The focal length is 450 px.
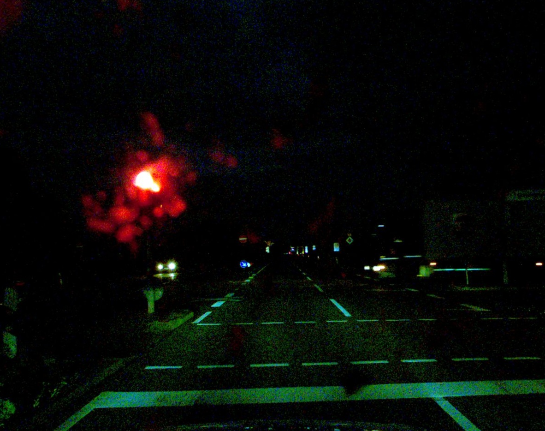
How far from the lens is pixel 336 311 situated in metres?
11.4

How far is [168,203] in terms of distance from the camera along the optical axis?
435 inches

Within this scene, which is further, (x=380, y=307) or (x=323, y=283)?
(x=323, y=283)

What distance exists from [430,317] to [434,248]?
12.4 m

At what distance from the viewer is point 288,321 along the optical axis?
32.4ft

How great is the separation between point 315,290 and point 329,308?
5.99 m

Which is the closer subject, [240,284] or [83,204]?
[240,284]

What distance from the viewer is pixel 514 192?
1768 cm

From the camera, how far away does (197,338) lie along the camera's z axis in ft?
26.7

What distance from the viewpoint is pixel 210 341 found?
765 centimetres

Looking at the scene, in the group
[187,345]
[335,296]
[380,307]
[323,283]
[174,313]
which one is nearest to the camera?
[187,345]

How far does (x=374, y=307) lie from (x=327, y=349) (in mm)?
5693

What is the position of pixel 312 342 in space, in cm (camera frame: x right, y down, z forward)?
(68, 212, 743)

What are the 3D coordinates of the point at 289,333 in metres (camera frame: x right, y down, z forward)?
(0.31, 2.18, 8.23)

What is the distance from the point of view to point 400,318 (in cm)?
995

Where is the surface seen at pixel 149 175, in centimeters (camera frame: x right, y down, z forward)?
(-292, -94, 1066)

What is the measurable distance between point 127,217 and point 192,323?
305cm

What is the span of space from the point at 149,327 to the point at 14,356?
463 cm

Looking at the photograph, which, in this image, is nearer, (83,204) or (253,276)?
(253,276)

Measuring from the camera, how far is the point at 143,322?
956cm

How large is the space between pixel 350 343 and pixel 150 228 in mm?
5878

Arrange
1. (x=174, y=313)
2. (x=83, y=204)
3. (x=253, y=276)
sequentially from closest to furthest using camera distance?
(x=174, y=313) < (x=253, y=276) < (x=83, y=204)

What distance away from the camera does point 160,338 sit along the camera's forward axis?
8075 mm
